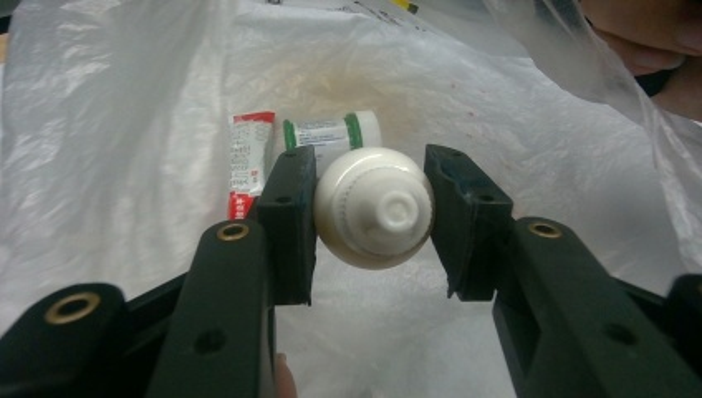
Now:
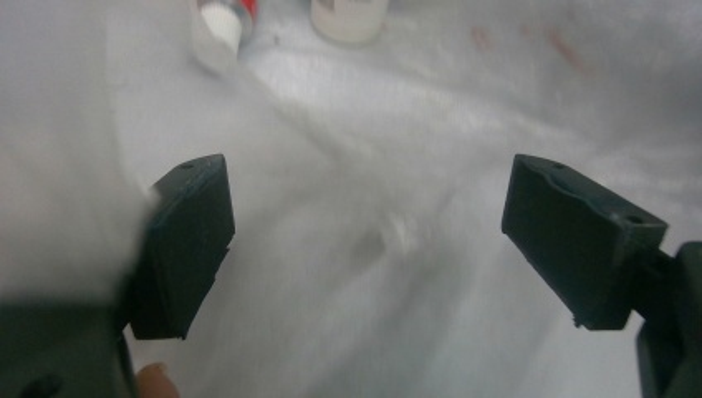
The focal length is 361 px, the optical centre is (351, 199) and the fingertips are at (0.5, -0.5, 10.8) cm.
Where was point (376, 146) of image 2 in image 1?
[367, 314]
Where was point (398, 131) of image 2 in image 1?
[379, 297]
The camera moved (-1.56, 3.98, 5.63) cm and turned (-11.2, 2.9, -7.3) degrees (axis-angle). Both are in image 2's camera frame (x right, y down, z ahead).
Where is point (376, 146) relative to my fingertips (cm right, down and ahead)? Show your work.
Same point in image 1: (367, 314)
Lens distortion: small
Corrected for the turn = (367, 314) rotated by (11.2, -2.9, 7.3) degrees = (339, 240)
Disparity in y = 240 - 146 = 94 px
Pixels from centre = 240 - 199 = 41 px
Depth = (focal length * move down - pixels from centre * move ahead) / disparity = (361 * 3.98 - 41 * 5.63) / 94 = (1436.78 - 230.83) / 94 = 1205.95 / 94 = 12.8 cm
Right of the camera = (x - centre x) * depth / focal length = (376 - 351) * 12.8 / 361 = 0.9 cm
Down from the camera = (y - centre y) * depth / focal length = (146 - 199) * 12.8 / 361 = -1.9 cm
From the fingertips = (right, down, depth) - fingertips = (0.9, -1.9, 12.8) - (0.5, -0.5, 10.8) = (0.4, -1.4, 2.0) cm
Would closing now pinch that exact spot? no
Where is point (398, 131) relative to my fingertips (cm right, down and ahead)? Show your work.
Same point in image 1: (379, 297)
Lens distortion: small
Corrected for the turn = (379, 297) rotated by (11.2, -2.9, 7.3) degrees = (352, 226)
Disparity in y = 226 - 131 = 95 px
Pixels from centre = 226 - 199 = 27 px
Depth = (focal length * move down - pixels from centre * move ahead) / disparity = (361 * 3.98 - 27 * 5.63) / 95 = (1436.78 - 152.01) / 95 = 1284.77 / 95 = 13.5 cm
Right of the camera = (x - centre x) * depth / focal length = (398 - 351) * 13.5 / 361 = 1.8 cm
Down from the camera = (y - centre y) * depth / focal length = (131 - 199) * 13.5 / 361 = -2.5 cm
From the fingertips = (right, down, depth) - fingertips = (1.8, -2.5, 13.5) - (0.5, -0.5, 10.8) = (1.3, -2.0, 2.7) cm
Would closing now pinch that exact spot? no
